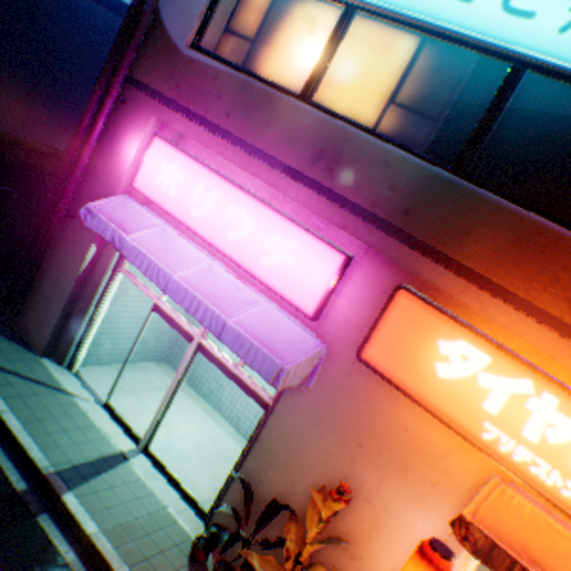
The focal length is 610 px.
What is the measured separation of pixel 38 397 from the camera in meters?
10.8

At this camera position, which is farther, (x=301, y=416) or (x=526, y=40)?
(x=301, y=416)

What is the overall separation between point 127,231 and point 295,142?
3.49 meters

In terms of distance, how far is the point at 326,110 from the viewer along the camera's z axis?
29.9ft

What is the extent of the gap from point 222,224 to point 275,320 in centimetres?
190

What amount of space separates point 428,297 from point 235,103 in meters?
4.46

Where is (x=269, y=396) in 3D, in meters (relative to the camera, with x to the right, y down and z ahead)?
(-0.30, 1.73, 9.80)

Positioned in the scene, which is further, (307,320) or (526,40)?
(307,320)

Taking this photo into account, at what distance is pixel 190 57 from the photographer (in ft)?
34.2

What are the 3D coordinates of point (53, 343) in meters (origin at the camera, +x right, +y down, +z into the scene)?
(-4.77, 1.16, 12.11)

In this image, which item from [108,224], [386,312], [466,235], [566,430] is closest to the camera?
[566,430]

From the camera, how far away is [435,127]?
8834 millimetres

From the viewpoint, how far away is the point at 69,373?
12.1 m

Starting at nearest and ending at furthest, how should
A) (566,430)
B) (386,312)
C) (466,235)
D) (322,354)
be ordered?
1. (566,430)
2. (466,235)
3. (386,312)
4. (322,354)

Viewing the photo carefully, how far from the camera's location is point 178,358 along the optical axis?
1454 cm

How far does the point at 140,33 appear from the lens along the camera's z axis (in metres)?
10.7

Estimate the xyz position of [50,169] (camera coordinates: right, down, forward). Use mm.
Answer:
(-11917, -5893, 29182)

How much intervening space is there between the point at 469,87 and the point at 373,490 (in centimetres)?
577

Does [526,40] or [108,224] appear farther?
[108,224]

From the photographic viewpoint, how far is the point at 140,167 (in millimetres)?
11013

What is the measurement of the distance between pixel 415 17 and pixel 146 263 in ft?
18.1

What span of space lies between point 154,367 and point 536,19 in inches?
412

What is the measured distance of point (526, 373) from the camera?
761 centimetres
